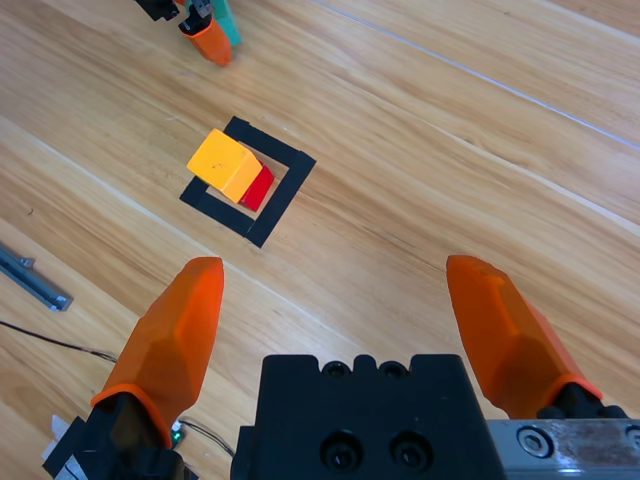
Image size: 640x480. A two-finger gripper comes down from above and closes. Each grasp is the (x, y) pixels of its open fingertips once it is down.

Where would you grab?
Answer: [[202, 199], [256, 144]]

